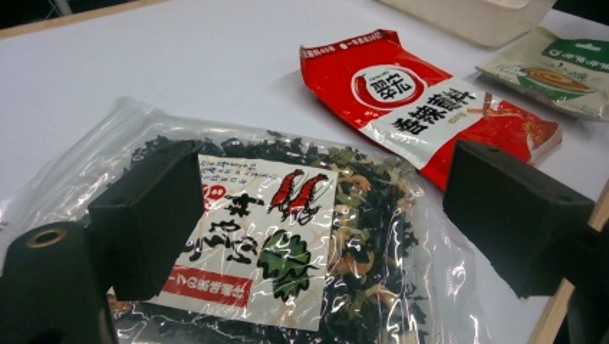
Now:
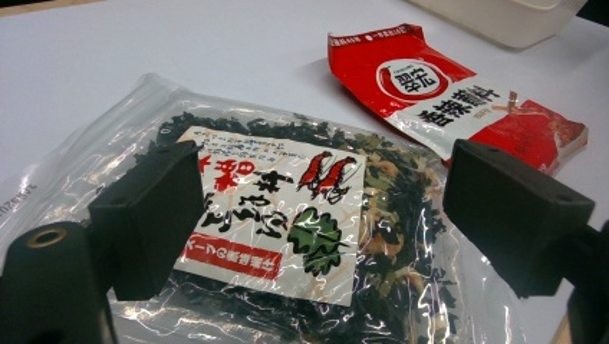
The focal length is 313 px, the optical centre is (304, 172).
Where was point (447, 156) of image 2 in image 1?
[421, 165]
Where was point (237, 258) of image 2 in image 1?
[208, 287]
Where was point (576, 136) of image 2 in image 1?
[549, 136]
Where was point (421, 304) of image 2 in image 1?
[389, 325]
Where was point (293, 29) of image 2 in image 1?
[269, 40]
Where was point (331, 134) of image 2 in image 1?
[304, 149]
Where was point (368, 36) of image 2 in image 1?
[342, 44]
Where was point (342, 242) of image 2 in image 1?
[311, 265]
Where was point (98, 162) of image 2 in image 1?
[70, 194]
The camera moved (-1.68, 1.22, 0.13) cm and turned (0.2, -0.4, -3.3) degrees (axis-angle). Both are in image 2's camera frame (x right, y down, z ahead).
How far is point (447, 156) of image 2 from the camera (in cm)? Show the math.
Same point in image 1: (421, 165)
Lens distortion: small
Without the rotation = (421, 165) rotated by (-0.2, 0.4, 3.3) degrees = (424, 173)
Shift in x = 424 - 447 = -23 px
Pixels from centre = 424 - 304 = 120 px
Depth = (focal length × move right - pixels from centre × move ahead) / shift = (313 × (-1.68) - 120 × 0.13) / (-23) = (-525.84 - 15.6) / (-23) = -541.44 / (-23) = 23.5 cm
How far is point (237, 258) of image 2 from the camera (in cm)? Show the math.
Same point in image 1: (208, 287)
Lens distortion: small
Without the rotation = (208, 287) rotated by (-0.2, 0.4, 3.3) degrees = (204, 282)
Shift in x = 204 - 237 = -33 px
Pixels from centre = 204 - 304 = -100 px
Depth = (focal length × move right - pixels from centre × move ahead) / shift = (313 × (-1.68) - (-100) × 0.13) / (-33) = (-525.84 - (-13)) / (-33) = -512.84 / (-33) = 15.5 cm
